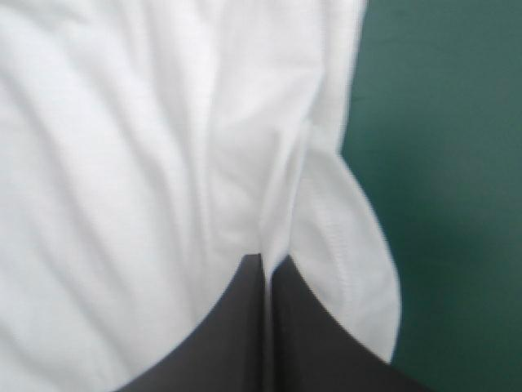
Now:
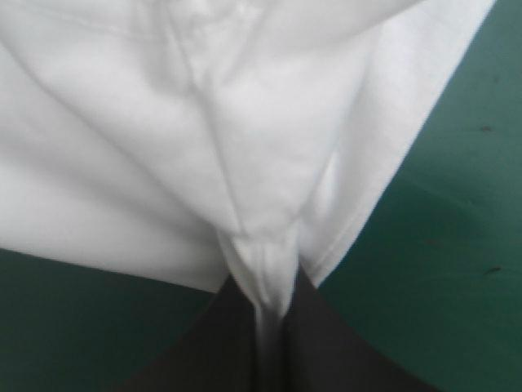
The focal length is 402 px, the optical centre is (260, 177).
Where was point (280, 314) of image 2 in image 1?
on the gripper
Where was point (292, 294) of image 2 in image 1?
on the gripper
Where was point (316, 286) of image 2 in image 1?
on the gripper
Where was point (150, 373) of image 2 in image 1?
on the gripper
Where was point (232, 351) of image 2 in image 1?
on the gripper
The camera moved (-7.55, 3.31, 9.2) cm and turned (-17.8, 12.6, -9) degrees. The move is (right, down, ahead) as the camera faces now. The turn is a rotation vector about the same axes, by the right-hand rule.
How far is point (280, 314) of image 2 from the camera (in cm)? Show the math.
Match in image 1: it moves with the camera, so can't triangulate
Depth ≈ 9.1 cm
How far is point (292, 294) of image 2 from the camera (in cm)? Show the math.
Match in image 1: it moves with the camera, so can't triangulate
Depth ≈ 9.3 cm
